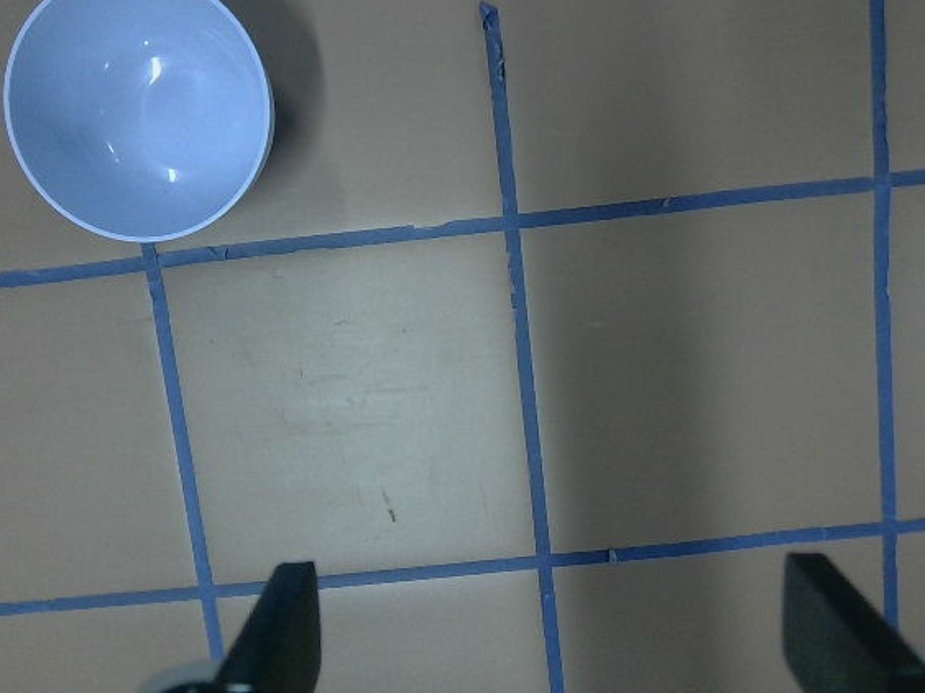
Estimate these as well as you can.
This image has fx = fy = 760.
**Tell me how to nudge the arm so it's aiming right at the blue bowl @ (140, 100).
1) left 9.1 inches; down 5.8 inches
2) right 9.1 inches; up 5.8 inches
3) right 9.1 inches; down 5.8 inches
4) left 9.1 inches; up 5.8 inches**
4)

**How far must the jaws travel forward to reach the level of the blue bowl @ (140, 100)?
1) 8.4 inches
2) 13.2 inches**
2)

